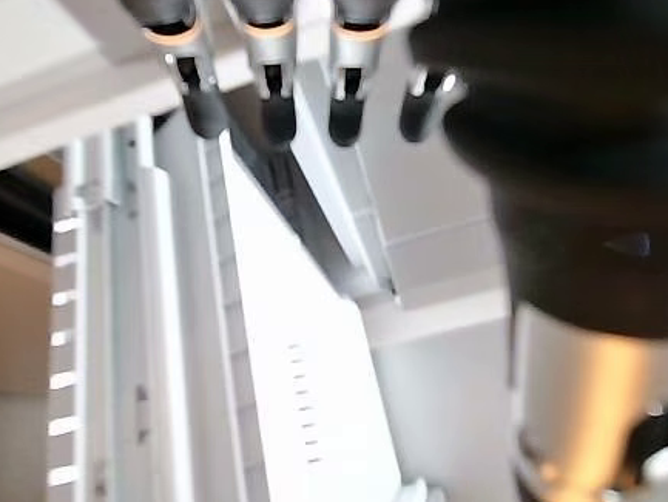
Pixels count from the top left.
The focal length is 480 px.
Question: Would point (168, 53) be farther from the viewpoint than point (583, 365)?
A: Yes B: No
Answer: A

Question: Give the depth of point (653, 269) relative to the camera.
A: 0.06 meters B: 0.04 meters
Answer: A

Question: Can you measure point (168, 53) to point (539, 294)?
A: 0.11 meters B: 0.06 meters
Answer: A

